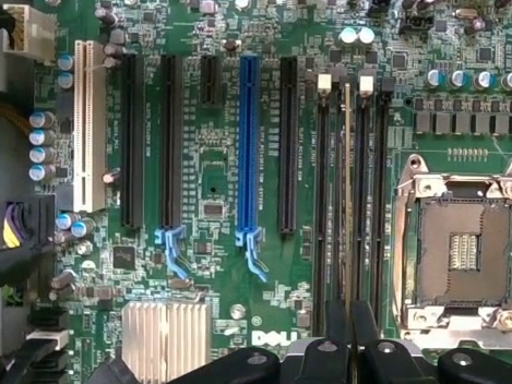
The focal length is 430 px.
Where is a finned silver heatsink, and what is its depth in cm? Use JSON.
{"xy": [165, 333], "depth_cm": 22.5}
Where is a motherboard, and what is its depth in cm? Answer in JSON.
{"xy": [259, 152], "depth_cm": 22.9}
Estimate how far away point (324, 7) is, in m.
0.23
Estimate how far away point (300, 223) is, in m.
0.23
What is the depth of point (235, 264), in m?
0.23
